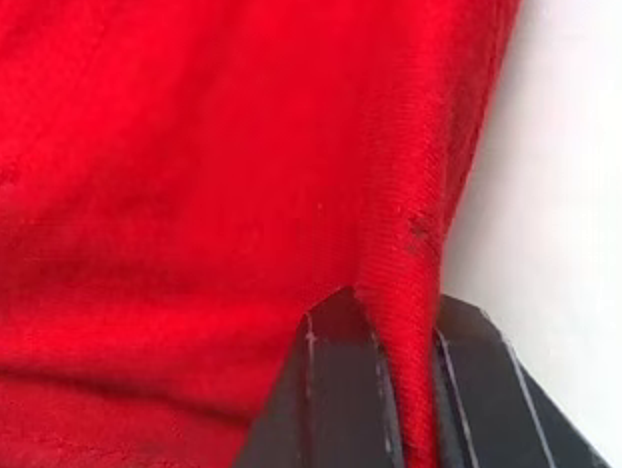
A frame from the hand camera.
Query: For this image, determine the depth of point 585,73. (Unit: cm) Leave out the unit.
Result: 12.3
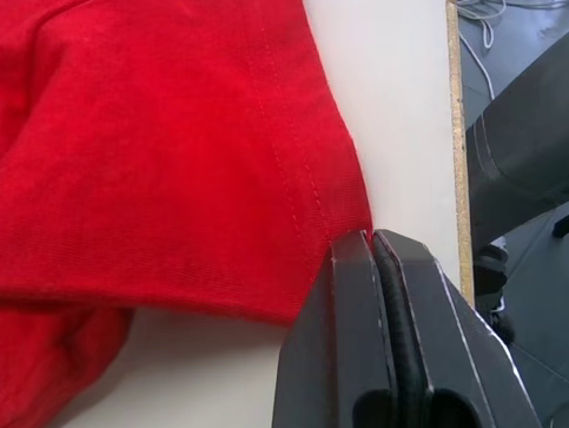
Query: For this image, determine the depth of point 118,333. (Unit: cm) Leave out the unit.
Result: 10.2
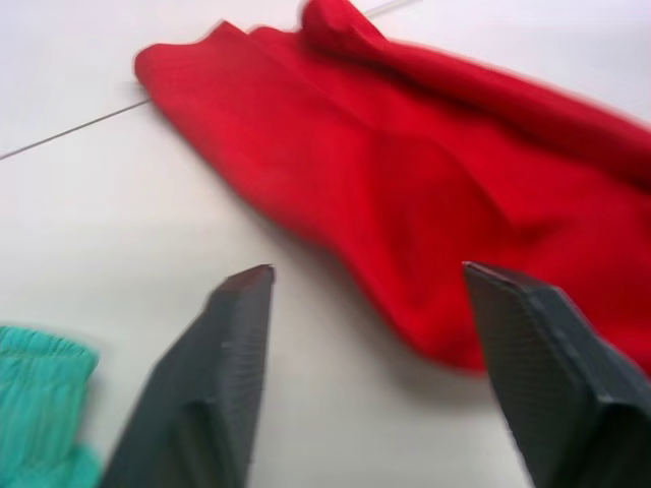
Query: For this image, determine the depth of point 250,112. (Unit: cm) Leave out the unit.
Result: 17.8
